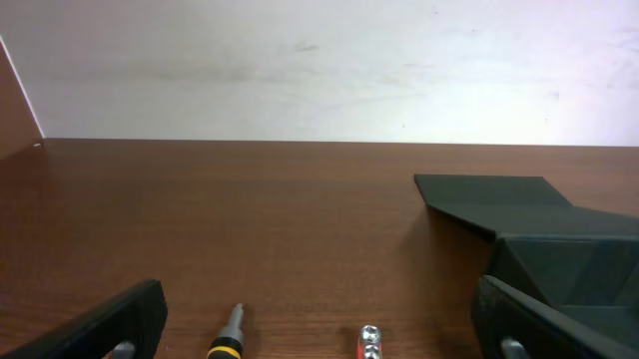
What's the approach-axis offset to the container at (564,244) from the fingertips in cm? Round it. Leave out the unit. -> 14
What's the along-axis gap between the gripper tips and the bit holder at (368,341) in cm? Round it. Leave out the unit. -> 10
If you want to line up with the bit holder at (368,341), is it a left or a right move? -> right
fingers to the screwdriver at (228,337) how far
(Unit: cm) Round it. Leave out the unit. -> 19
Left or right: which way must the jaws travel to line up with the container at (564,244)? -> right
